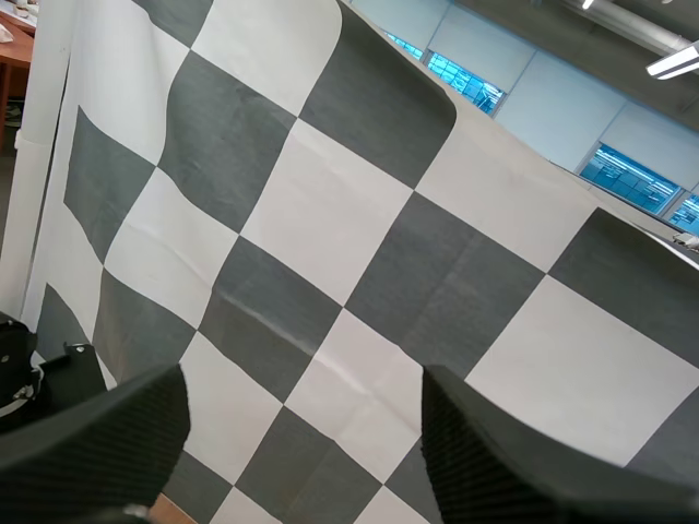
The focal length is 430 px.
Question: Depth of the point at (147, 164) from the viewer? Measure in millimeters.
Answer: The depth is 543 mm.

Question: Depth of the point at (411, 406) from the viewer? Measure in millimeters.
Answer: The depth is 461 mm.

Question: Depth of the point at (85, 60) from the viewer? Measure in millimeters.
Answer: The depth is 538 mm.

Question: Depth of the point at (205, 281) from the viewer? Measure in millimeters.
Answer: The depth is 547 mm.

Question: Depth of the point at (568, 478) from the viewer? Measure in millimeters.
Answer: The depth is 61 mm.

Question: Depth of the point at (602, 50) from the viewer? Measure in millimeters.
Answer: The depth is 4628 mm.

